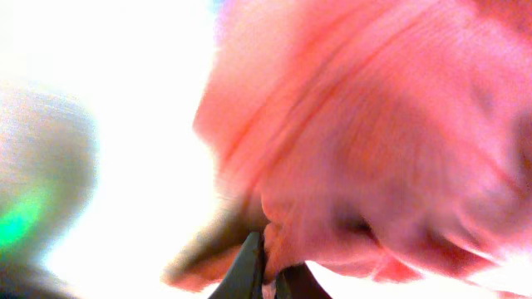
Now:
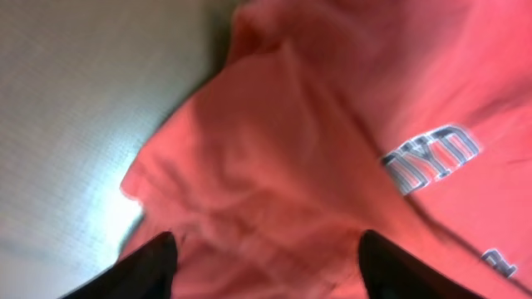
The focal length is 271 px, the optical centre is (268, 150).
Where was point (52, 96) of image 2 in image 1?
out of view
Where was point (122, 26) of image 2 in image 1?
out of view
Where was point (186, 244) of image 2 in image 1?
out of view
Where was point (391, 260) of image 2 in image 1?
on the gripper
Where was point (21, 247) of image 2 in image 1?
out of view
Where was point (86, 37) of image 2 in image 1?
out of view
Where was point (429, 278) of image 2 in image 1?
on the gripper
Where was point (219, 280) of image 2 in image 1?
out of view
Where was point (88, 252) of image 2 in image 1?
out of view
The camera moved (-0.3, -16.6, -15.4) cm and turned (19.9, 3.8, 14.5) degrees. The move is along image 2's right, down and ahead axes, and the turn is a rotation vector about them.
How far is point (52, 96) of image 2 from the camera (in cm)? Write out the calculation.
In image 1: out of view, so can't triangulate
Estimated depth ~ 15.4 cm
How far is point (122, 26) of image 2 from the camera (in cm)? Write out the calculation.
In image 1: out of view, so can't triangulate
Estimated depth ~ 15.2 cm
